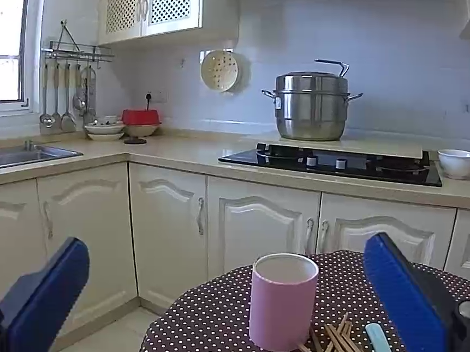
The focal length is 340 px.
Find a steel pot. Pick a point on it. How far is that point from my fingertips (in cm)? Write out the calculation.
Where the fingertips would meet: at (224, 230), depth ~ 13.1 cm
Steel pot: at (311, 107), depth ~ 111.4 cm
Ahead = object depth - fingertip depth = 111.4 - 13.1 = 98.3 cm
Right of the fingertips ~ 29.4 cm
Down from the fingertips ~ -15.8 cm
Straight-line distance = sqrt(ahead**2 + right**2 + down**2) = sqrt(98.3**2 + 29.4**2 + (-15.8)**2) = 103.8 cm
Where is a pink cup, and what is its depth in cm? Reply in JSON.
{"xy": [284, 301], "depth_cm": 34.0}
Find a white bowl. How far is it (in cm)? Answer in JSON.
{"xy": [458, 163], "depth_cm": 83.5}
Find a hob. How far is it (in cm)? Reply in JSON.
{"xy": [332, 161], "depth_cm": 101.9}
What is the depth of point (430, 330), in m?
0.063
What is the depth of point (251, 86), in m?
1.611
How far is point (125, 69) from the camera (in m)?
1.936
